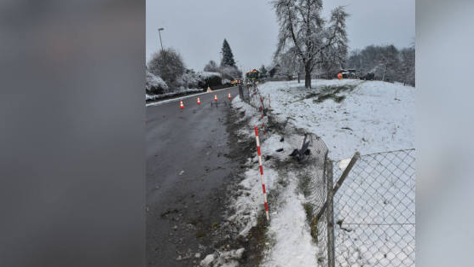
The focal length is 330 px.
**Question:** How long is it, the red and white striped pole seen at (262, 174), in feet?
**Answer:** 4.1

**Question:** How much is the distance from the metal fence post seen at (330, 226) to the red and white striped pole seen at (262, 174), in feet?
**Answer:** 4.5

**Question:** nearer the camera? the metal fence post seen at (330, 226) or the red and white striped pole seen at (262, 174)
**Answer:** metal fence post

